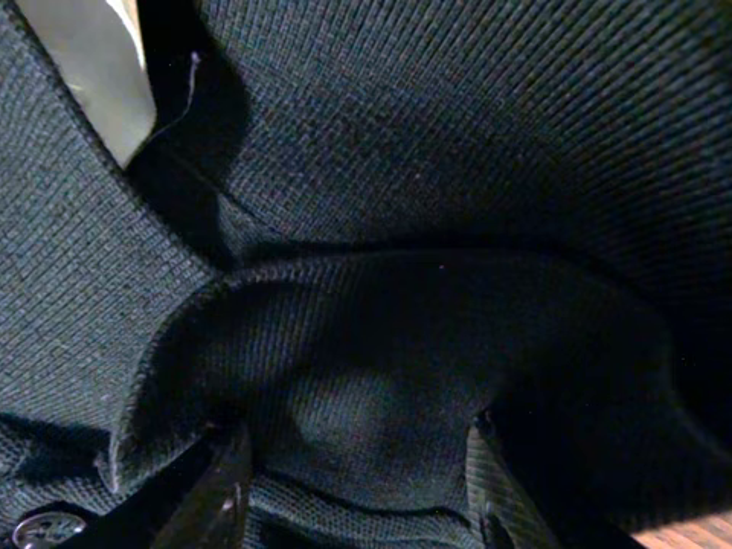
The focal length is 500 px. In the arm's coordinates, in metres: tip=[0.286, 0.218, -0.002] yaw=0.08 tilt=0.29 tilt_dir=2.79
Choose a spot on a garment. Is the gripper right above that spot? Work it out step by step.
Garment: at (476, 206)
Spot straight below the gripper: (364, 444)
Error right in the image ≈ 0.018 m
Error up in the image ≈ 0.047 m
Image right, in the arm's axes = (cos(yaw), sin(yaw)) = (cos(0.08), sin(0.08)) = (0.997, 0.080)
Image up, in the arm's axes = (-sin(yaw), cos(yaw)) = (-0.080, 0.997)
Move = error right · image right + error up · image up = 0.018 · (0.997, 0.080) + 0.047 · (-0.080, 0.997) = (0.014, 0.048) m
New position = tip + move = (0.286, 0.218) + (0.014, 0.048) = (0.300, 0.266) m
Length of the move = √(0.014² + 0.048²) = 0.050 m
Lined up (within 0.02 m)? 0.050 ≥ 0.02, so no
